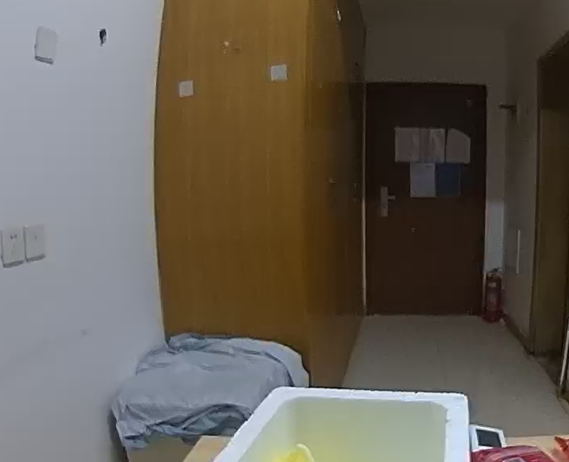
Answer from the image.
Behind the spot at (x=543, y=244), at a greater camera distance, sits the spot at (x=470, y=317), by 4 feet.
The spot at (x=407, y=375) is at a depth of 9 feet.
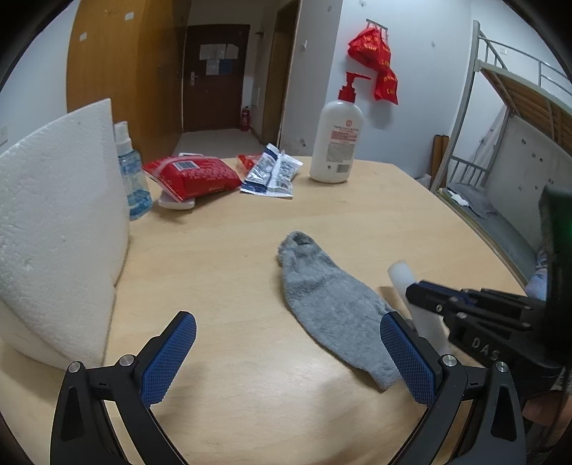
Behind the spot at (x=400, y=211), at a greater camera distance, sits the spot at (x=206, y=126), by 10 feet.
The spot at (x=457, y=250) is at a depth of 1 foot.
